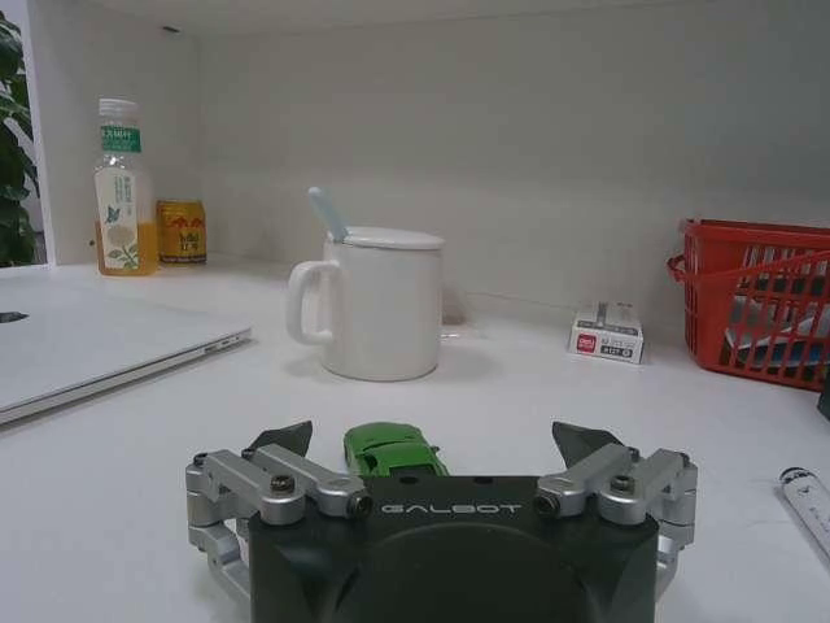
What's the z-distance of the juice bottle at (125, 214) from the camera?
(A) 28.3 centimeters
(B) 59.4 centimeters

(B)

Longest visible extent of the juice bottle at (125, 214)?
(A) 20.4 centimeters
(B) 40.7 centimeters
(C) 81.4 centimeters

(A)

From the camera's point of view, is the white mug at (379, 304) or the green toy car at (381, 448) farther away?
(A) the white mug
(B) the green toy car

(A)

